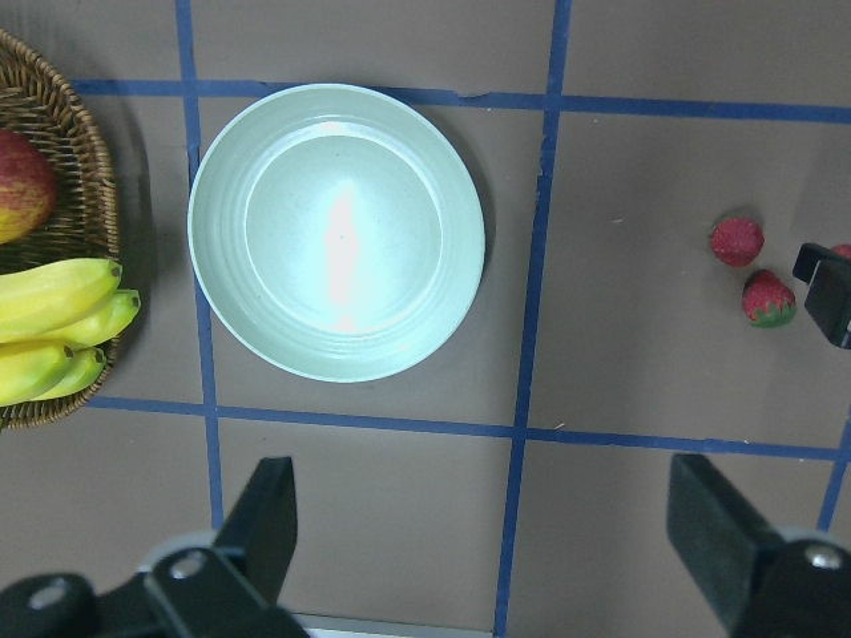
How far is it, along the gripper's heading, from the fingertips to the plate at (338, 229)? Report lengths in centimeters. Roughly is fine.
28 cm
Is the red berry at (737, 239) leftward or rightward of the gripper?
Right
to point at the plate how must the gripper move in left right and up down
Report lengths in centimeters. Roughly is fine.
Left by 9 cm and up by 4 cm
By how much should the gripper move forward to bring its tips level with the red berry at (737, 239)? Report lengths in centimeters. Roughly is fine.
25 cm
you need to point at the red berry at (737, 239) - up or down in your camera picture?
Up
